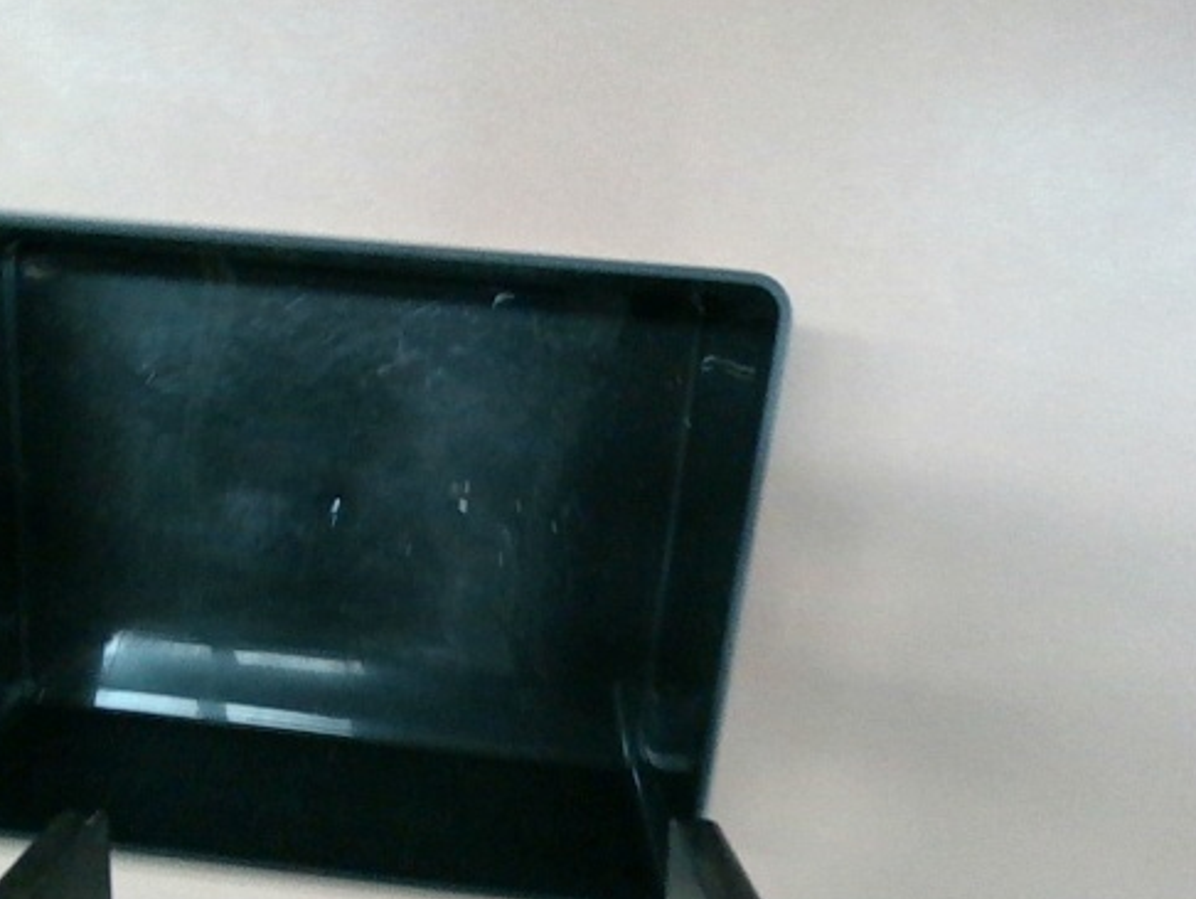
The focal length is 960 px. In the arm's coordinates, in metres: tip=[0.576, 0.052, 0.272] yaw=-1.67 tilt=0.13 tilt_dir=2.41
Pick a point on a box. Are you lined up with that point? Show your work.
Box: at (284, 552)
Going straight down, the gripper lands at: (476, 503)
Error right in the image ≈ -0.086 m
Error up in the image ≈ -0.023 m
Image right, in the arm's axes = (cos(yaw), sin(yaw)) = (cos(-1.67), sin(-1.67)) = (-0.099, -0.995)
Image up, in the arm's axes = (-sin(yaw), cos(yaw)) = (0.995, -0.099)
Move = error right × image right + error up × image up = -0.086 × (-0.099, -0.995) + (-0.023) × (0.995, -0.099) = (-0.014, 0.088) m
Goal = tip + move = (0.576, 0.052) + (-0.014, 0.088) = (0.562, 0.140) m
Length of the move = √((-0.014)² + 0.088²) = 0.089 m
Lined up (within 0.02 m)? 0.089 ≥ 0.02, so no
